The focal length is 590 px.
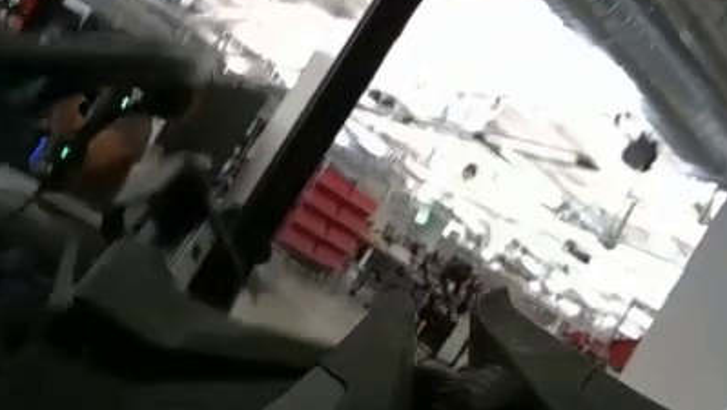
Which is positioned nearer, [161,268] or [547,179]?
[161,268]

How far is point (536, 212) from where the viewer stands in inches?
188.92

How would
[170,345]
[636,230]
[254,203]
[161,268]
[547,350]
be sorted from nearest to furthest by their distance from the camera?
[547,350] < [170,345] < [161,268] < [254,203] < [636,230]

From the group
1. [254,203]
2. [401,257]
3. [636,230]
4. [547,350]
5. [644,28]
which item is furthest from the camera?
[401,257]

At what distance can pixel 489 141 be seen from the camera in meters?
4.97

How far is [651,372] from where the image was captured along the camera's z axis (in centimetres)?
315.8

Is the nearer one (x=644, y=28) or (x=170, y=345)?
(x=170, y=345)

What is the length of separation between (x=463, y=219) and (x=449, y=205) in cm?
17.7

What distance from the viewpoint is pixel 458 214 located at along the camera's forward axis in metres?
5.00

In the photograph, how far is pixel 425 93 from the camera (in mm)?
5134

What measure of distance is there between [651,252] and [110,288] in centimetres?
451.6

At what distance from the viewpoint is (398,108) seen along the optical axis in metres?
5.15

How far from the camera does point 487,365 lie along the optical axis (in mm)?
88

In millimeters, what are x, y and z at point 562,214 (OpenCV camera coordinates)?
(1610, 74, 4707)

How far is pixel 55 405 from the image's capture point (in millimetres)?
112

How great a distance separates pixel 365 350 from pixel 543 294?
4792 mm

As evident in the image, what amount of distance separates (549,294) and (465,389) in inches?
187.40

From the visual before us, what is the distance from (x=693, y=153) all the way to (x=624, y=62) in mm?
864

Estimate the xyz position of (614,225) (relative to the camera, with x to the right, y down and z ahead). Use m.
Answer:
(1.914, 0.152, 4.393)

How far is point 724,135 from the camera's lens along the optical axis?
3.35 meters

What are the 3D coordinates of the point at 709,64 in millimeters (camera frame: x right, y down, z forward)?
(1618, -657, 2679)

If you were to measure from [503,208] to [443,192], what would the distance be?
529mm

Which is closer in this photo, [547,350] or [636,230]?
[547,350]
